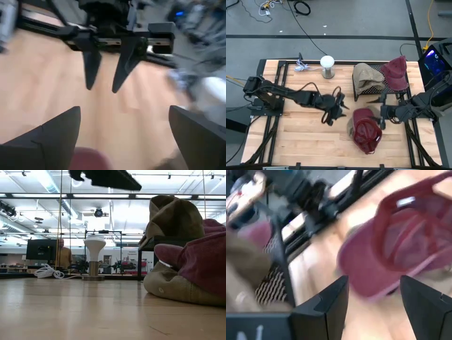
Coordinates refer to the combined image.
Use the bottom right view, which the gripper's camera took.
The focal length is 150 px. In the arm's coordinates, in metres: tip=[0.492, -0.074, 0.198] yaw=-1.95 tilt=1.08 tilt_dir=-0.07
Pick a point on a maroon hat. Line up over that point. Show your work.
Maroon hat: at (416, 236)
Spot straight below the gripper: (427, 331)
Gap right in the picture ≈ 0.029 m (measured parallel to the ground, though from here the point appears left of the landing spot)
Gap up in the picture ≈ 0.147 m
Picture right, in the arm's axes = (cos(yaw), sin(yaw)) = (cos(-1.95), sin(-1.95)) = (-0.370, -0.929)
Picture up, in the arm's axes = (-sin(yaw), cos(yaw)) = (0.929, -0.370)
Move = gap right × picture right + gap up × picture up = 0.029 × (-0.370, -0.929) + 0.147 × (0.929, -0.370) = (0.126, -0.081) m
Target = tip + move = (0.492, -0.074) + (0.126, -0.081) = (0.618, -0.155) m
Length of the move = √(0.126² + (-0.081)²) = 0.150 m
Lined up already (within 0.02 m)? 0.150 ≥ 0.02, so no
